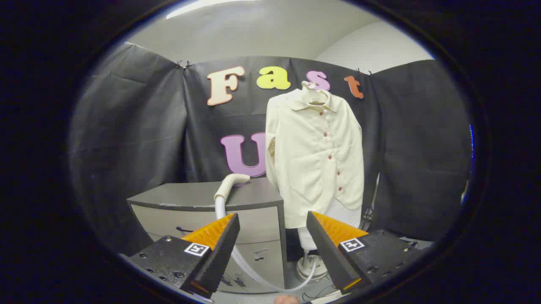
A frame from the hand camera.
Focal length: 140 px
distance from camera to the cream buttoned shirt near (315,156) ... 0.49 m
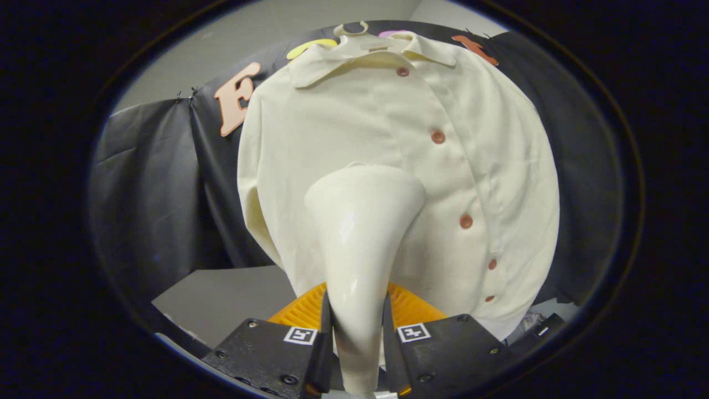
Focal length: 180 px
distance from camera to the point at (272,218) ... 0.18 m
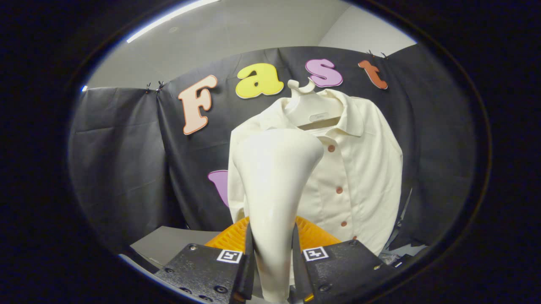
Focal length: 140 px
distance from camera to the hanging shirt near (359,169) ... 0.24 m
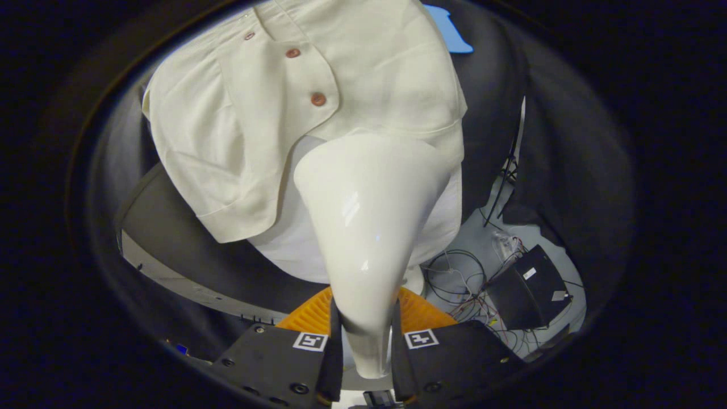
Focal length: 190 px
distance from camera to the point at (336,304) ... 0.11 m
